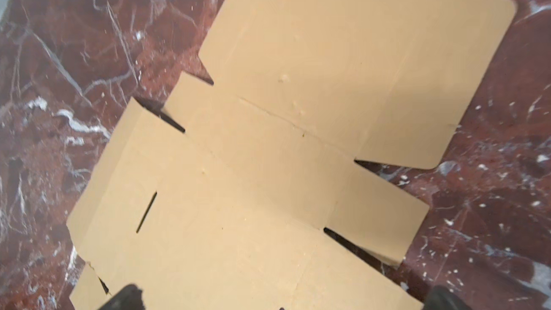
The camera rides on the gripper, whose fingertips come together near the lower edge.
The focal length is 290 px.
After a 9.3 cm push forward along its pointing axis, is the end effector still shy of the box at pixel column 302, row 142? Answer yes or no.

yes

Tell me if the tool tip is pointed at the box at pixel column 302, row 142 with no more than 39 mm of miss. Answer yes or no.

yes

